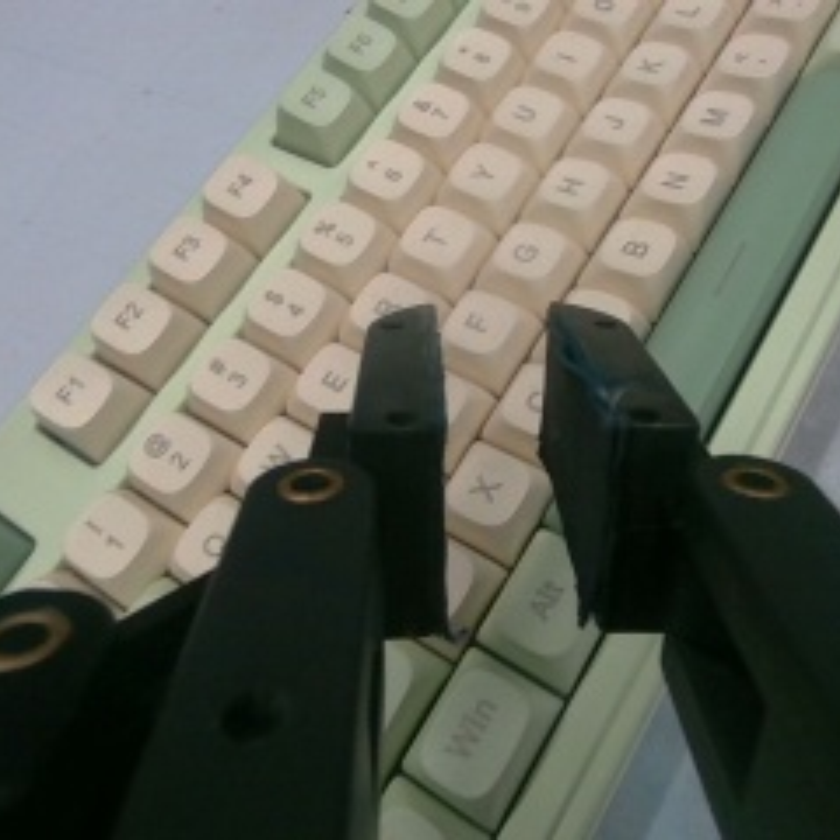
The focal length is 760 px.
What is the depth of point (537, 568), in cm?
12.7
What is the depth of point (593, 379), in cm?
9.0
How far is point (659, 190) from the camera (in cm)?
15.4
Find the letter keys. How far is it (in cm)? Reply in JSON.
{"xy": [481, 334], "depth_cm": 14.7}
